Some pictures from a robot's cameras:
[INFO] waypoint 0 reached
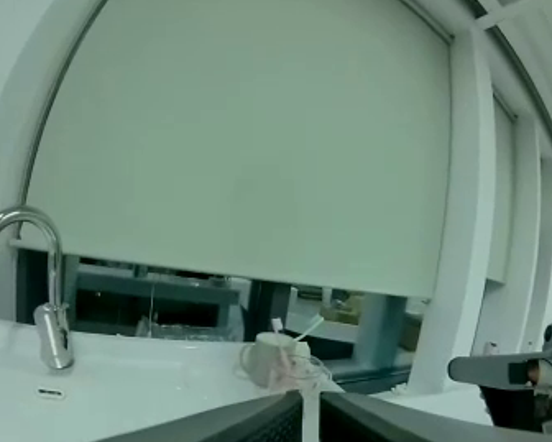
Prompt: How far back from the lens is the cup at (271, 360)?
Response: 40.3 centimeters

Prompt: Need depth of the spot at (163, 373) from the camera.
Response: 38.4 centimeters

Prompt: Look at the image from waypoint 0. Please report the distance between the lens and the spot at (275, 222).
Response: 75.9 centimeters

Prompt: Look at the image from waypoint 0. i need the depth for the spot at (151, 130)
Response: 65.6 centimeters

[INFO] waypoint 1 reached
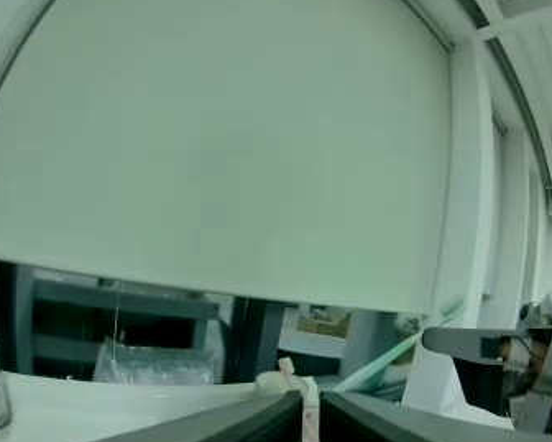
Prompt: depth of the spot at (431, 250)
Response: 98.6 centimeters

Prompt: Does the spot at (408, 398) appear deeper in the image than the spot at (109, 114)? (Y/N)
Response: Y

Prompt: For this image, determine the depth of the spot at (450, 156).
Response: 112.6 centimeters

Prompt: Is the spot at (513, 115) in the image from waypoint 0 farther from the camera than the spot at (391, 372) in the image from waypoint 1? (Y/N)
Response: Y

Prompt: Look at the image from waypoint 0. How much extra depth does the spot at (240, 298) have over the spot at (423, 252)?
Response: 24.9 centimeters

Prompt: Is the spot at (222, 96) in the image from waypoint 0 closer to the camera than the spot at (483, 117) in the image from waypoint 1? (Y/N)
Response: Y

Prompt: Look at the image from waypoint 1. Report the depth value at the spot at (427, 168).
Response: 100.3 centimeters

